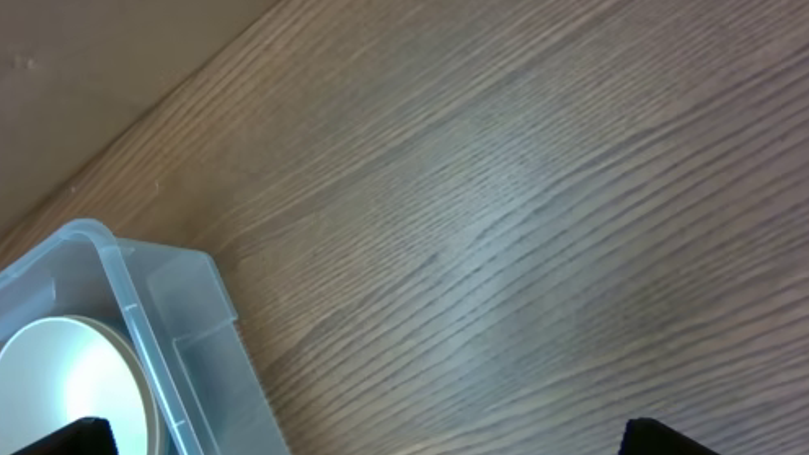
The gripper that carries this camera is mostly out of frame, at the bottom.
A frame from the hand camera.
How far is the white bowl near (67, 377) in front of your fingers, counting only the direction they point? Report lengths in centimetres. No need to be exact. The white bowl near (67, 377): 29 centimetres.
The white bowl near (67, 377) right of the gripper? no
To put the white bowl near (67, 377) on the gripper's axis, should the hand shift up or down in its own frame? Move the gripper down.
